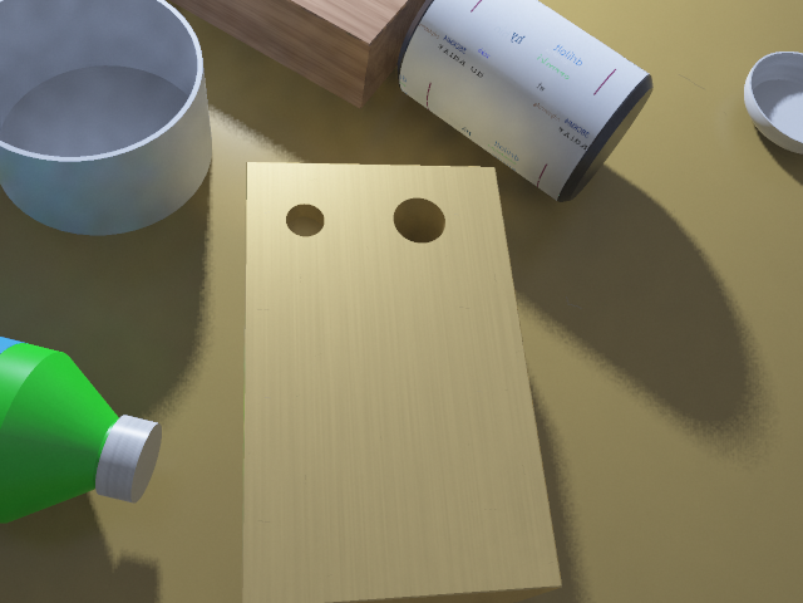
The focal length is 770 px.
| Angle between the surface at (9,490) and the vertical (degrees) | 28 |
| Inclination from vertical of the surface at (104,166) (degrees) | 0 |
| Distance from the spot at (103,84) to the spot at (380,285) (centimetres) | 20.1 |
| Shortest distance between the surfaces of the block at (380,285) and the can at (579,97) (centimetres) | 3.1 |
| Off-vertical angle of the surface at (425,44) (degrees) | 31 |
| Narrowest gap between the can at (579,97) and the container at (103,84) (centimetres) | 9.5 |
